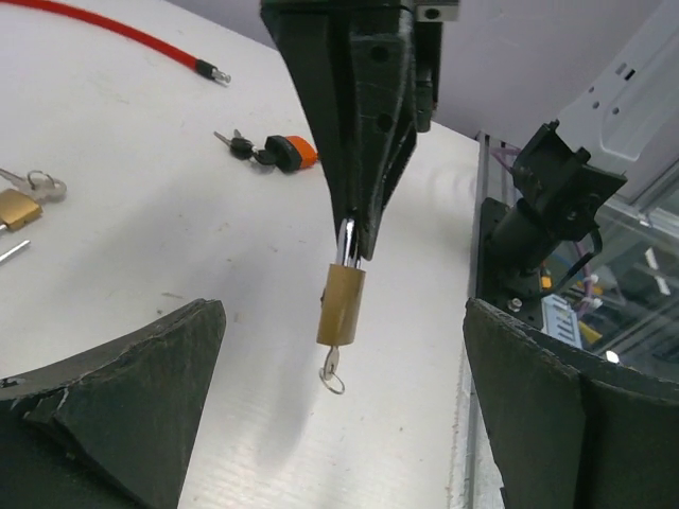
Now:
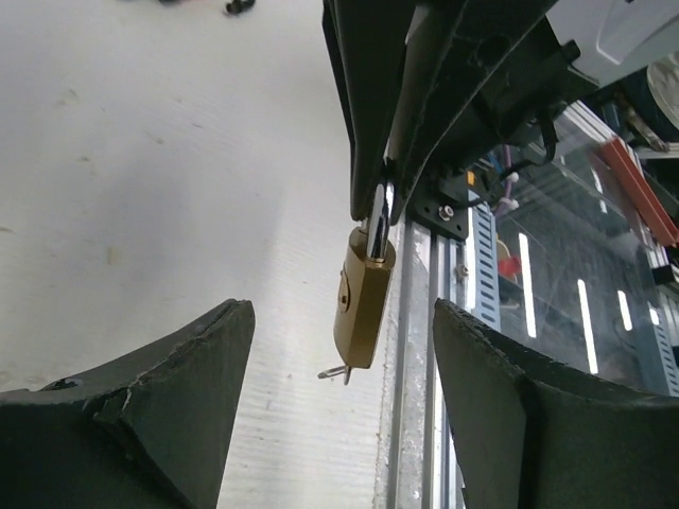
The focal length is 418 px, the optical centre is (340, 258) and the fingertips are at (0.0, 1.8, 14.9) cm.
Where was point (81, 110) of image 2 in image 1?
[230, 234]
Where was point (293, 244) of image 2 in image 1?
[371, 324]
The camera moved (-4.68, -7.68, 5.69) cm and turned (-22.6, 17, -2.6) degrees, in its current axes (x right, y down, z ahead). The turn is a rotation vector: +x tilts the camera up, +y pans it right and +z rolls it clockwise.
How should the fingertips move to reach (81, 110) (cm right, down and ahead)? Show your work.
In image 1: (230, 234)
Lens distortion: small
Corrected for the turn = (230, 234) rotated by (22.6, -17, 2.6) degrees = (61, 26)
Disparity in y = 26 - 110 = -84 px
Pixels from centre = 26 - 258 = -232 px
Depth = (focal length · move down - pixels from centre · move ahead) / disparity = (418 · (-7.68) - (-232) · 5.69) / (-84) = (-3210.24 - (-1320.08)) / (-84) = -1890.16 / (-84) = 22.5 cm
Right of the camera ≈ -14.2 cm
Down from the camera ≈ -8.1 cm
From the fingertips = (right, down, depth) - fingertips = (-14.2, -8.1, 22.5) - (0.0, 1.8, 14.9) = (-14.2, -9.9, 7.6) cm
Would closing now pinch that exact spot? no
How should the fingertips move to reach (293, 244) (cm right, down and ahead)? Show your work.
In image 1: (371, 324)
Lens distortion: small
Corrected for the turn = (371, 324) rotated by (22.6, -17, 2.6) degrees = (244, 153)
Disparity in y = 153 - 244 = -91 px
Pixels from centre = 153 - 258 = -105 px
Depth = (focal length · move down - pixels from centre · move ahead) / disparity = (418 · (-7.68) - (-105) · 5.69) / (-91) = (-3210.24 - (-597.45)) / (-91) = -2612.79 / (-91) = 28.7 cm
Right of the camera = (x - centre x) · depth / focal length = (293 - 340) · 28.7 / 418 = -3.2 cm
Down from the camera = (y - centre y) · depth / focal length = (244 - 258) · 28.7 / 418 = -1.0 cm
From the fingertips = (right, down, depth) - fingertips = (-3.2, -1.0, 28.7) - (0.0, 1.8, 14.9) = (-3.2, -2.8, 13.8) cm
Would closing now pinch that exact spot? no
